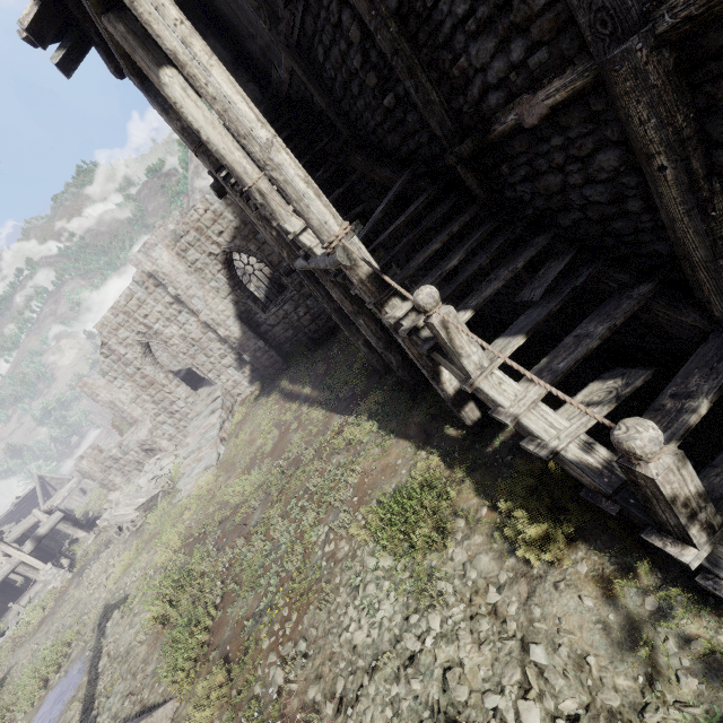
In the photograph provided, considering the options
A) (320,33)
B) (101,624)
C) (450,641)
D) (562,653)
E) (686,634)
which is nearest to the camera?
(686,634)

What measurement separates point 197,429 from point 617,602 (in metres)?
17.8

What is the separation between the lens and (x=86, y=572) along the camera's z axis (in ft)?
56.0

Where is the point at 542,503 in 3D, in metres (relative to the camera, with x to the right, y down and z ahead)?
(2.25, 1.76, 4.49)

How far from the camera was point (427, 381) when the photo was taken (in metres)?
8.42

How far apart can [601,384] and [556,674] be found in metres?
2.79

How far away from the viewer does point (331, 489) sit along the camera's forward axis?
26.0 ft

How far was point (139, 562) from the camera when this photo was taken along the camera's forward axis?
1312 centimetres

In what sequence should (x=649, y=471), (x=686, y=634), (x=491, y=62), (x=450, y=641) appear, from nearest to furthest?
(x=649, y=471), (x=686, y=634), (x=491, y=62), (x=450, y=641)

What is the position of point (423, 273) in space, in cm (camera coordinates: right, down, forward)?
(156, -222, 917)

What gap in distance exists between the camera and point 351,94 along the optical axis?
5.96 meters

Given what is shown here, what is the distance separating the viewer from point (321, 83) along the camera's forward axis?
6414 millimetres

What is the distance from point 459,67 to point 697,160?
2.55m

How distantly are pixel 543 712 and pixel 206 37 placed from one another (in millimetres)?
12081

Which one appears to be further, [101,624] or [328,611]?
[101,624]

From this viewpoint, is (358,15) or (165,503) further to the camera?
(165,503)

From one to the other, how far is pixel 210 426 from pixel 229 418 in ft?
3.15

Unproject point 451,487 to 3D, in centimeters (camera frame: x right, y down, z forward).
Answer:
(141, 198, 568)

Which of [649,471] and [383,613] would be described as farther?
[383,613]

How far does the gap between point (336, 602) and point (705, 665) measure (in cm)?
445

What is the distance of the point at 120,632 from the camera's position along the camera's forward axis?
33.3 feet

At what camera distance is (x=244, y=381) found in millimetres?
18531

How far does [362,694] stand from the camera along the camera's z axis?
4398 mm
